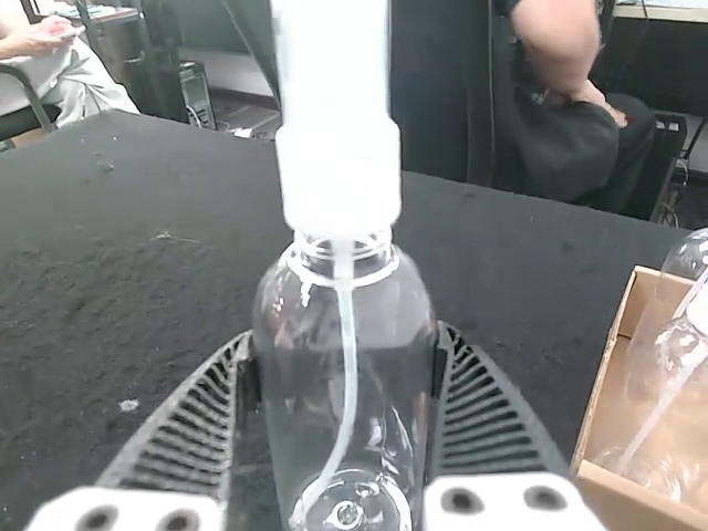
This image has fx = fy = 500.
Please identify which of the spot at pixel x=486, y=392 and the spot at pixel x=100, y=341 is nearest the camera. Return JSON. Answer: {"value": "spot at pixel x=486, y=392"}
Quick one: depth of the spot at pixel x=185, y=262? (in mm) Return JSON. Answer: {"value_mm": 417}
Say the depth of the spot at pixel x=435, y=340. (in mm) Return JSON. Answer: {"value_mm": 123}
Distance, the spot at pixel x=100, y=341 to the spot at pixel x=334, y=18? (in mm) Return JSON. Answer: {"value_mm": 328}
